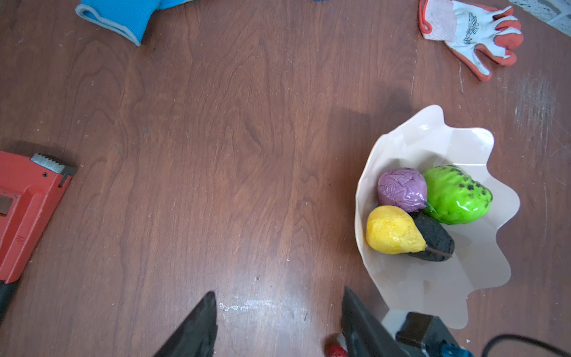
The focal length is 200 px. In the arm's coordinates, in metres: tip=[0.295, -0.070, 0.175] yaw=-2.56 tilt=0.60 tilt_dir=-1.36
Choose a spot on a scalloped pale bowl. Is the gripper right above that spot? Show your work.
Scalloped pale bowl: at (431, 135)
Going straight down, the gripper lands at: (250, 236)
Offset right in the picture ≈ 0.254 m
Offset up in the picture ≈ 0.130 m
Picture right, in the arm's axes = (cos(yaw), sin(yaw)) = (cos(-2.56), sin(-2.56)) = (-0.836, -0.549)
Picture up, in the arm's axes = (-sin(yaw), cos(yaw)) = (0.549, -0.836)
Move = offset right · picture right + offset up · picture up = 0.254 · (-0.836, -0.549) + 0.130 · (0.549, -0.836) = (-0.141, -0.248) m
New position = tip + move = (0.295, -0.070) + (-0.141, -0.248) = (0.154, -0.318) m
Length of the move = √((-0.141)² + (-0.248)²) = 0.285 m
Lined up (within 0.02 m)? 0.285 ≥ 0.02, so no
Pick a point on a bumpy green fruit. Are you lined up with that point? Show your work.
Bumpy green fruit: at (454, 194)
Going straight down, the gripper lands at: (250, 236)
Offset right in the picture ≈ 0.240 m
Offset up in the picture ≈ 0.050 m
Picture right, in the arm's axes = (cos(yaw), sin(yaw)) = (cos(-2.56), sin(-2.56)) = (-0.836, -0.549)
Picture up, in the arm's axes = (-sin(yaw), cos(yaw)) = (0.549, -0.836)
Move = offset right · picture right + offset up · picture up = 0.240 · (-0.836, -0.549) + 0.050 · (0.549, -0.836) = (-0.173, -0.174) m
New position = tip + move = (0.295, -0.070) + (-0.173, -0.174) = (0.122, -0.244) m
Length of the move = √((-0.173)² + (-0.174)²) = 0.245 m
Lined up (within 0.02 m)? 0.245 ≥ 0.02, so no
